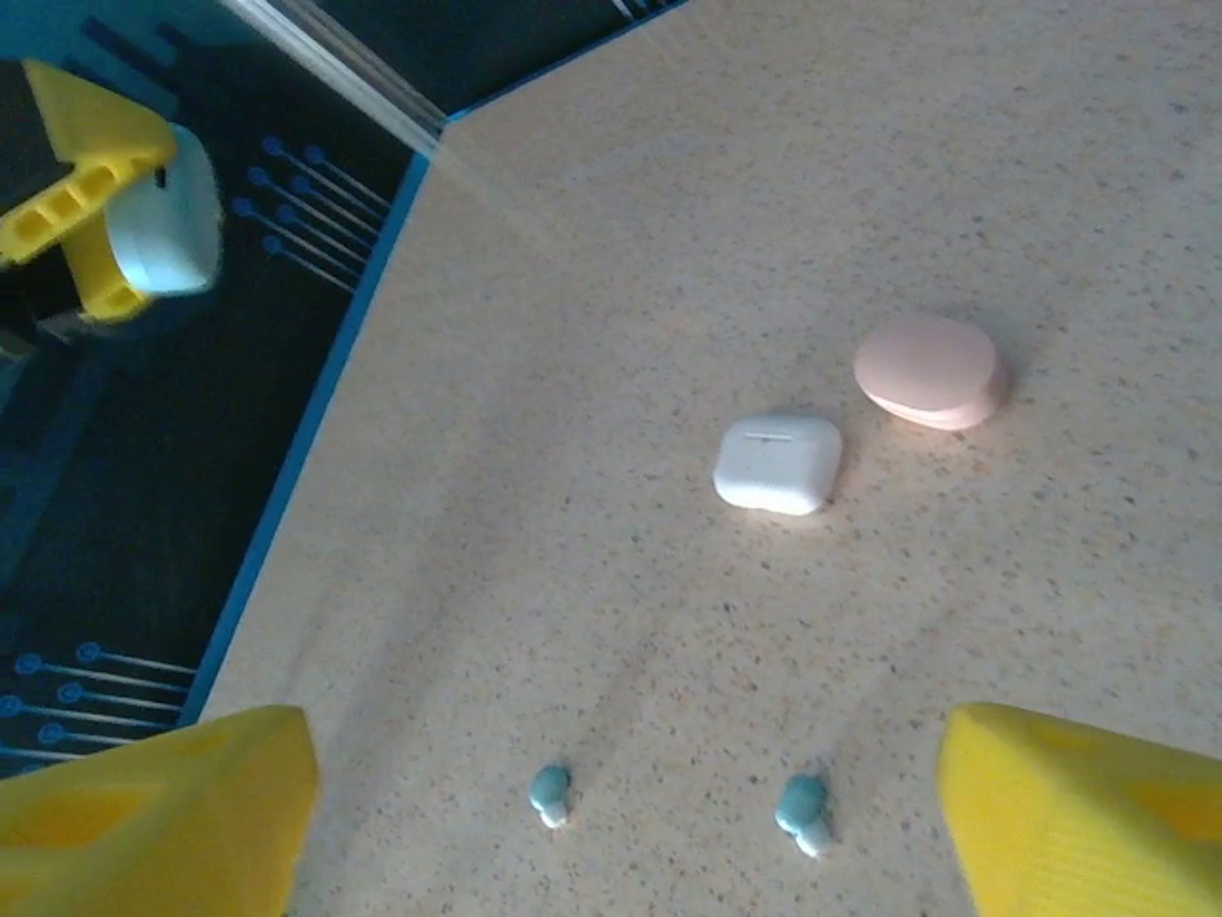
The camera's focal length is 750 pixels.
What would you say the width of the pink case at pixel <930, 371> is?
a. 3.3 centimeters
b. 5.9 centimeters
b.
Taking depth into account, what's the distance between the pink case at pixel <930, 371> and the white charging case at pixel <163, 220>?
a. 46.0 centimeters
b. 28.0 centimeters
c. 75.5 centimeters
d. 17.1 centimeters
b.
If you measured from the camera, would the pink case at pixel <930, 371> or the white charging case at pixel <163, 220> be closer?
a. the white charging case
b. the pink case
a.
